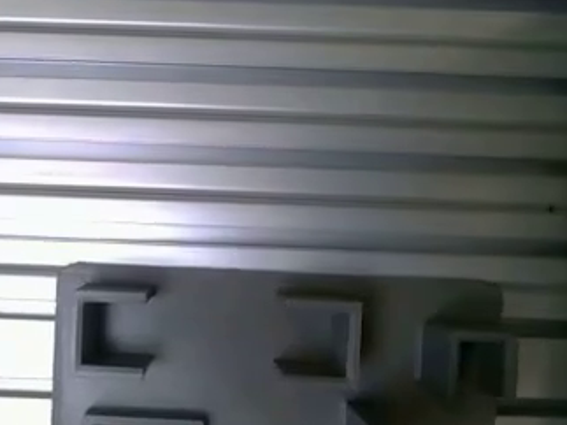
So how far away from us is the point at column 309, row 220 in this picture?
[A] 0.58 m [B] 0.35 m
-> B
How far back from the lens is the point at column 541, row 302?
[A] 0.66 m [B] 0.20 m [C] 0.36 m [D] 0.11 m
-> C
how far apart the point at column 485, row 373 and the point at column 146, row 422
[A] 0.08 m [B] 0.02 m [C] 0.16 m [D] 0.04 m
-> C
distance camera the point at column 46, row 100
[A] 0.15 m [B] 0.33 m
-> B
From the camera, how far is the point at column 485, row 373?
[A] 0.32 m [B] 0.10 m [C] 0.18 m [D] 0.58 m
-> A
What distance is the point at column 146, row 422 from the camera at?
[A] 0.31 m [B] 0.14 m [C] 0.09 m [D] 0.21 m
-> A
